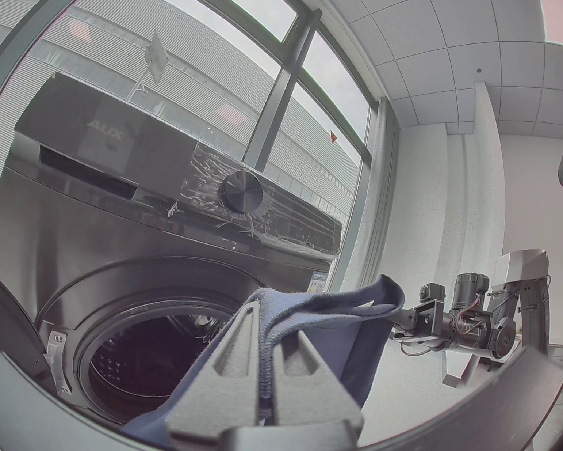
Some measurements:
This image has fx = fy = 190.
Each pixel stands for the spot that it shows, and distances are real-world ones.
**How far do you reckon the spot at pixel (243, 117) is from the spot at pixel (265, 154)? Reply in plain English.**
Straight-line distance, the spot at pixel (243, 117) to the spot at pixel (265, 154): 30.1 centimetres.

**Distance of the spot at pixel (265, 154) from the lens? Use a full sentence.**
The range from the camera to the spot at pixel (265, 154) is 104.8 centimetres.

**distance from camera to the spot at pixel (223, 66)? Tell me briefly.**
The depth at the spot at pixel (223, 66) is 87.6 centimetres.

**Please report the distance between the lens and the spot at pixel (243, 117). Use a full sentence.**
The estimated depth of the spot at pixel (243, 117) from the camera is 105.2 centimetres.

